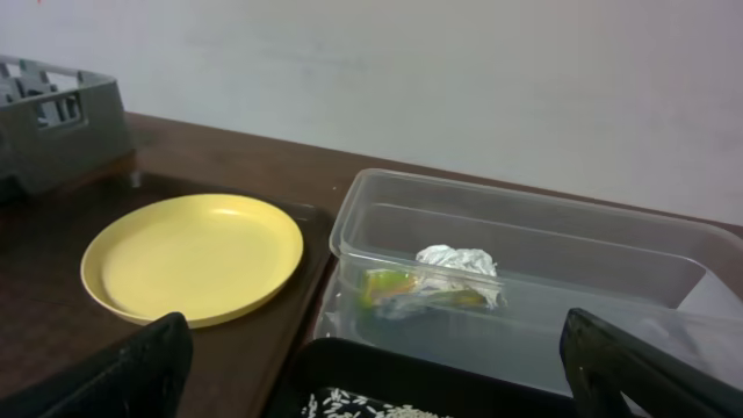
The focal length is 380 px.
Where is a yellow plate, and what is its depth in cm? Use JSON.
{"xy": [197, 257], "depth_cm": 35.9}
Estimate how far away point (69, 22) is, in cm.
62.2
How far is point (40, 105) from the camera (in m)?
0.41
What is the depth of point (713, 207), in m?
0.56
